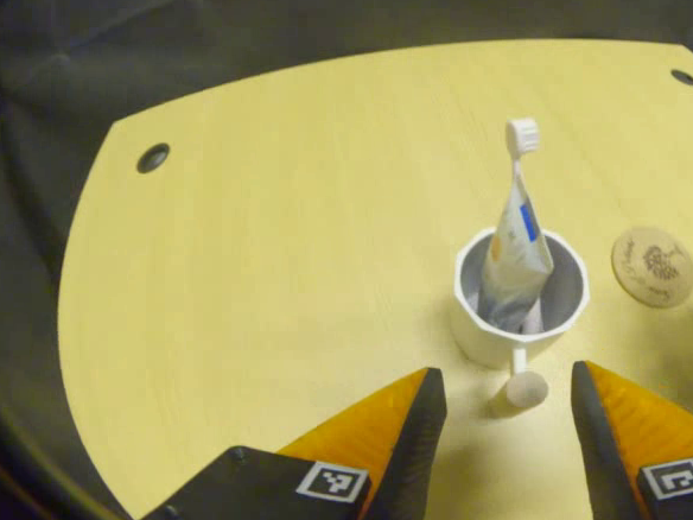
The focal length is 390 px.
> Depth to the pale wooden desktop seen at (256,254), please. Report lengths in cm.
34.7 cm
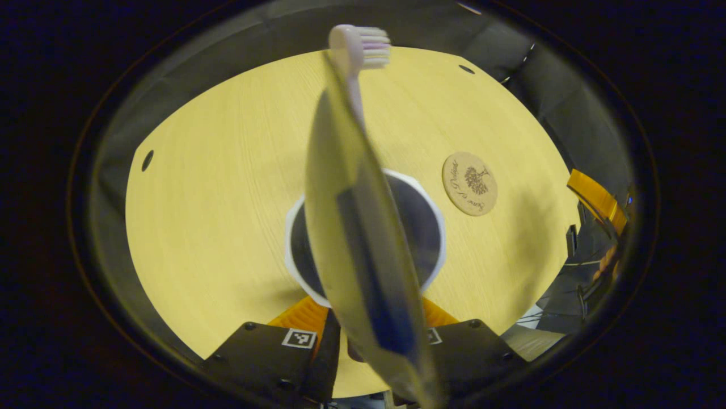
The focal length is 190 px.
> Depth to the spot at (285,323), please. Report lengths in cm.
7.4 cm
